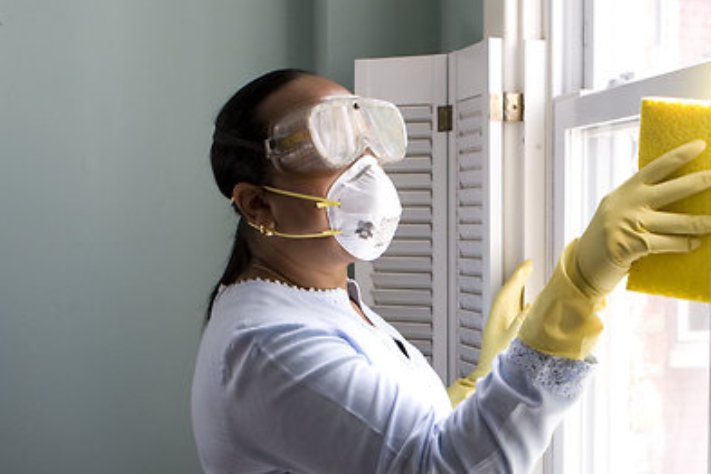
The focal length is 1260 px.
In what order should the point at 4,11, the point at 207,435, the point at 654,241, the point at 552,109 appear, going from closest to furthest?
the point at 654,241 < the point at 207,435 < the point at 552,109 < the point at 4,11

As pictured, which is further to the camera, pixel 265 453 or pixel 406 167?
pixel 406 167

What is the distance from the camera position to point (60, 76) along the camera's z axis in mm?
2494

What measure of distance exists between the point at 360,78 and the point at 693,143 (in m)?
1.00

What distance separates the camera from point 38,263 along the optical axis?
98.1 inches

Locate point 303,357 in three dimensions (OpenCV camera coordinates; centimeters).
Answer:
(-5, 13, 132)

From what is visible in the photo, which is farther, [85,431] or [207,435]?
[85,431]

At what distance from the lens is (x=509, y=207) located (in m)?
1.92

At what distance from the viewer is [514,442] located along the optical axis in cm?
124

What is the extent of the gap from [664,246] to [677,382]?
17.9 inches

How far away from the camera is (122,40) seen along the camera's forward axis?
2.51m

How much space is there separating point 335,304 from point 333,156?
0.17 meters

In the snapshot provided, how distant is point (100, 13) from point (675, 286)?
1.57 metres

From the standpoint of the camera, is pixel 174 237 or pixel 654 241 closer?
pixel 654 241

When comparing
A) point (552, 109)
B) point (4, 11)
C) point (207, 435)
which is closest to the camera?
point (207, 435)

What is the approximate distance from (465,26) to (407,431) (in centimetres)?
115

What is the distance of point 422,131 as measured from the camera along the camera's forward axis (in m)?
2.12

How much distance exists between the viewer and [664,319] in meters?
1.59

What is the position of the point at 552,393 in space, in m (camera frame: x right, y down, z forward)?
(0.20, 0.16, 1.24)

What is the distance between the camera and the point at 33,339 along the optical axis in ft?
8.17

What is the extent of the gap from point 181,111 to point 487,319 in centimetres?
92

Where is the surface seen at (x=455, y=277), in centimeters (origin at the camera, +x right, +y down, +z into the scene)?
(16, 7, 205)

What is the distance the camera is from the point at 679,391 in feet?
5.18
